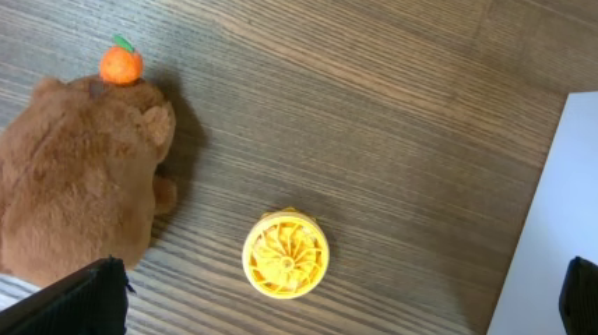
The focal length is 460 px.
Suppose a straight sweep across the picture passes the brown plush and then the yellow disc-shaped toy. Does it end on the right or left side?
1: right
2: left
1
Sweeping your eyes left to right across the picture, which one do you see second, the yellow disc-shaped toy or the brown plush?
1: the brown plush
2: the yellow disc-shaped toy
2
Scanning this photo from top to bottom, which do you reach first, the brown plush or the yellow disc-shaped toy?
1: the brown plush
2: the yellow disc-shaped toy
1
